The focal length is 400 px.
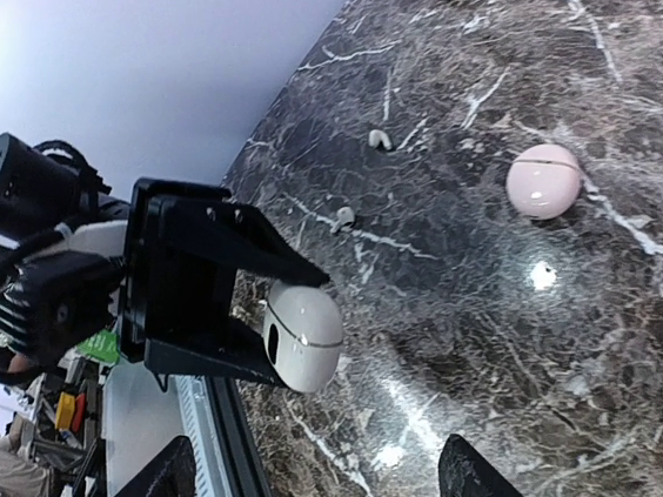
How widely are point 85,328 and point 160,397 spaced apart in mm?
488

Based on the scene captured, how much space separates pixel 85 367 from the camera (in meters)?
1.194

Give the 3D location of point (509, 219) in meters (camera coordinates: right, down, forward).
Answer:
(0.119, -0.020, 0.250)

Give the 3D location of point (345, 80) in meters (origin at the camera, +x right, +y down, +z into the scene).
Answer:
(0.020, -0.228, 0.516)

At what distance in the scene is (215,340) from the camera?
0.663 ft

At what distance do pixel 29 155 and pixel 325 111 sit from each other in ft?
1.325

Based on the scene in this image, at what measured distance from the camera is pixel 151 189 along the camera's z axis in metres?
0.182

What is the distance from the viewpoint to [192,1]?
23.73 inches

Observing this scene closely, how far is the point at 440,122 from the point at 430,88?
5.3 cm

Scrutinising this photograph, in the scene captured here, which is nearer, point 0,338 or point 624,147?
point 0,338

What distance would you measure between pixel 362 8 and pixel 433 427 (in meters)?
0.622

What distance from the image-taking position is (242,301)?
0.482 metres

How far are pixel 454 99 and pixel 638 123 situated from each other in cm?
17.4

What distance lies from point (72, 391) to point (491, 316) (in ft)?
11.856

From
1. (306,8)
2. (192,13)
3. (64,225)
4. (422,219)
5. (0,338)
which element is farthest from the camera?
(306,8)

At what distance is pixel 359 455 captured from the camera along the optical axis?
0.859ft

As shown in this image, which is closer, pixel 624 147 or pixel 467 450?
pixel 467 450

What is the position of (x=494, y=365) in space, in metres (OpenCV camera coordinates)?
(0.096, 0.069, 0.218)

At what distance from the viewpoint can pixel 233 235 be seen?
17.5 centimetres

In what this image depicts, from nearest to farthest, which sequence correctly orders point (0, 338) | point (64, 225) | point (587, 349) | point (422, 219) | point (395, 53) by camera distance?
1. point (0, 338)
2. point (64, 225)
3. point (587, 349)
4. point (422, 219)
5. point (395, 53)

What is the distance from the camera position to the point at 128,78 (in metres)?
0.625

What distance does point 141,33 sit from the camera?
1.957 ft

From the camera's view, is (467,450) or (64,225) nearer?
(467,450)
